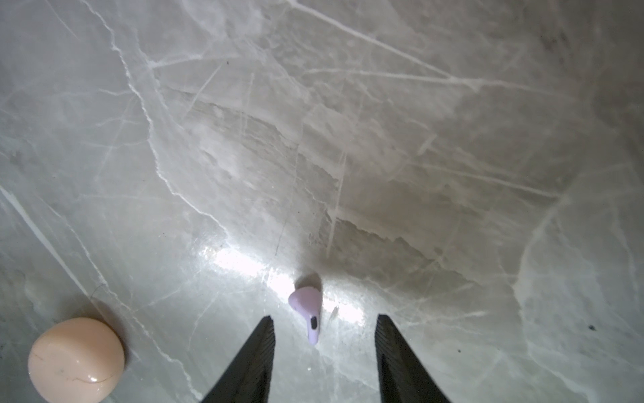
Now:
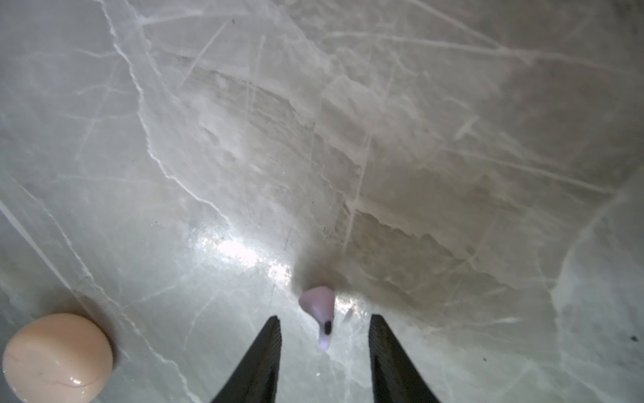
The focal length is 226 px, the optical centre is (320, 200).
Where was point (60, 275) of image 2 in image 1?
[79, 283]
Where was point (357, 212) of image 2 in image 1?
[338, 219]
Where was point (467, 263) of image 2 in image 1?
[436, 262]
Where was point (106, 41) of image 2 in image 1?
[122, 82]
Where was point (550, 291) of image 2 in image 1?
[512, 286]
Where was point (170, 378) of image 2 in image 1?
[176, 377]
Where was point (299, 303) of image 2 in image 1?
[289, 303]
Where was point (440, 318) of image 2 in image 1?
[416, 313]
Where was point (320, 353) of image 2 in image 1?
[310, 349]
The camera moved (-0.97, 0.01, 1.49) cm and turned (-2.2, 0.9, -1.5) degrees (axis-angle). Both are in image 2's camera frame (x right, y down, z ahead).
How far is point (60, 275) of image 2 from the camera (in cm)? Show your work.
In image 1: (79, 283)
Lens distortion: small
Corrected for the turn = (79, 283) rotated by (2.2, -0.9, 1.5) degrees = (72, 268)
Shift in x = 72 − 60 = 12 px
Pixels from centre = 72 − 320 = -248 px
Depth = (focal length × move right − pixels from centre × move ahead) ÷ shift = (226 × (-0.97) − (-248) × 1.49) ÷ 12 = (-219.22 − (-369.52)) ÷ 12 = 150.3 ÷ 12 = 12.5 cm
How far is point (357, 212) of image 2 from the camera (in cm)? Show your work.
In image 1: (338, 219)
Lens distortion: small
Corrected for the turn = (338, 219) rotated by (2.2, -0.9, 1.5) degrees = (334, 211)
Shift in x = 334 − 357 = -23 px
Pixels from centre = 334 − 320 = 14 px
Depth = (focal length × move right − pixels from centre × move ahead) ÷ shift = (226 × (-0.97) − 14 × 1.49) ÷ (-23) = (-219.22 − 20.86) ÷ (-23) = -240.08 ÷ (-23) = 10.4 cm
